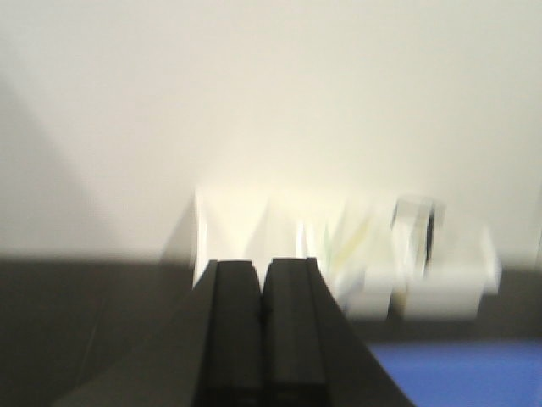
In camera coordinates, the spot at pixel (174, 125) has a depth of 73.0 centimeters.
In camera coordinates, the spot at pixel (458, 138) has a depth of 83.9 centimeters.
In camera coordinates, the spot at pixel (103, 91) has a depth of 69.7 centimeters.
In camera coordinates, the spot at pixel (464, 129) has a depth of 83.7 centimeters.
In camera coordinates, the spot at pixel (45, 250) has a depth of 72.6 centimeters.
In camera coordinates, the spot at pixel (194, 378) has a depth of 6.6 centimeters.
